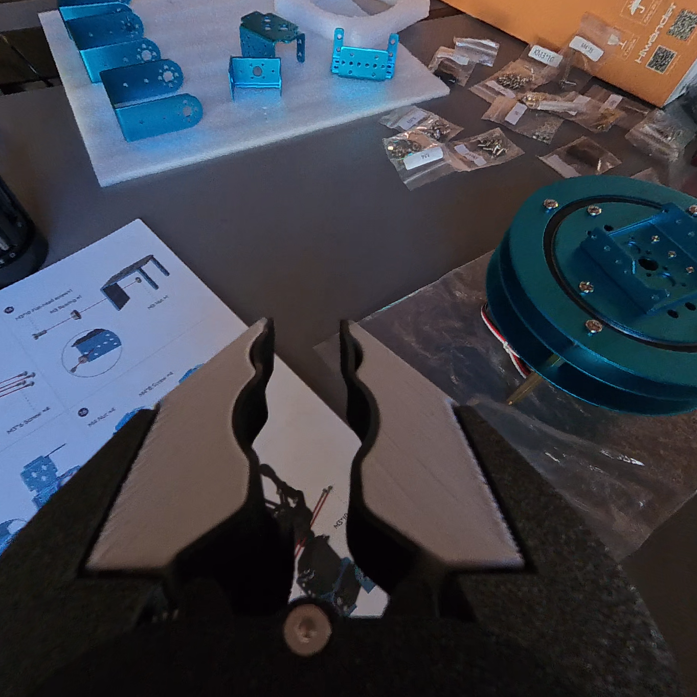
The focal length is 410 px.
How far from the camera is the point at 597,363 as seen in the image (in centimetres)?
17.5

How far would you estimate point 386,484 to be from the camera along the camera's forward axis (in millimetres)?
76

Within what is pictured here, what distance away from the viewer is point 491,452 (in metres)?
0.085

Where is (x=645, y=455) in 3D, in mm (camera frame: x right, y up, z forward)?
(155, -57, 229)

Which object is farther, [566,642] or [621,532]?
[621,532]

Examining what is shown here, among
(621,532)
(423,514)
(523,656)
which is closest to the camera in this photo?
(523,656)

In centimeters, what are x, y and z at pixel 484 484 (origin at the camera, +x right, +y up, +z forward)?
(2.5, -2.5, 7.8)

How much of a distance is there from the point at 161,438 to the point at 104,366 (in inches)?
6.84

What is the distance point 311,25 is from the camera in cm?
41.8

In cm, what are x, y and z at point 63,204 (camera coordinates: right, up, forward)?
(-20.5, 10.3, 28.3)

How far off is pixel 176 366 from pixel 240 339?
0.431ft

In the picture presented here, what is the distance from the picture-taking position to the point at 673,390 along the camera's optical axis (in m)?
0.173

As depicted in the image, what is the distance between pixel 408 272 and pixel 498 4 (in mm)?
363

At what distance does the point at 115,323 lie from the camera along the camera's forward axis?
237mm

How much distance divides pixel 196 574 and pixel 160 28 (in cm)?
51.9

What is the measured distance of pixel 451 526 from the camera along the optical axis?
0.226 feet

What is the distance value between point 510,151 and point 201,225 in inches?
10.04

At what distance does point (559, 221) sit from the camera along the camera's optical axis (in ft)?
0.684

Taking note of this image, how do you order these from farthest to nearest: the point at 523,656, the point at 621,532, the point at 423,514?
the point at 621,532 → the point at 423,514 → the point at 523,656

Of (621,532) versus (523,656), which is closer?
(523,656)

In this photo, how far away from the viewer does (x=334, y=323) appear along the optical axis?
0.254 m

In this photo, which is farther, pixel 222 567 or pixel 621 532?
pixel 621 532

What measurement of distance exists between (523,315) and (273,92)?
1.023 ft
